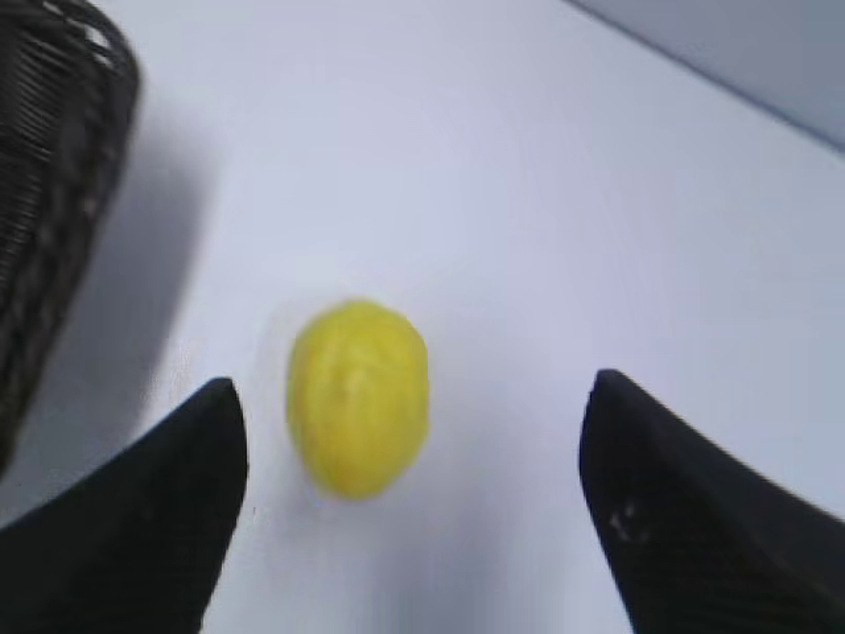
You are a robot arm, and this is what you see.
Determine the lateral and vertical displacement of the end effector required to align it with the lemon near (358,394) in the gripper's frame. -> 0.021m left, 0.059m down
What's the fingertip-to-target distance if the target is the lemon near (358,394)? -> 0.120m
